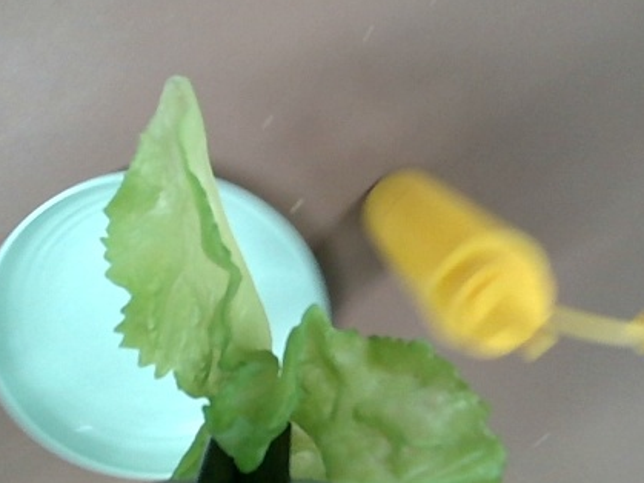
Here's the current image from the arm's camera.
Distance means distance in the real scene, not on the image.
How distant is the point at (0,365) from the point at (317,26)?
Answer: approx. 26.7 centimeters
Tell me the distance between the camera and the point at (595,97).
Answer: approx. 36.4 centimeters
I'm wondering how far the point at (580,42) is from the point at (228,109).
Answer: approx. 20.8 centimeters
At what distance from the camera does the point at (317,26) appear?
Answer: approx. 32.8 centimeters
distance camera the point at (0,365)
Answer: approx. 33.9 centimeters
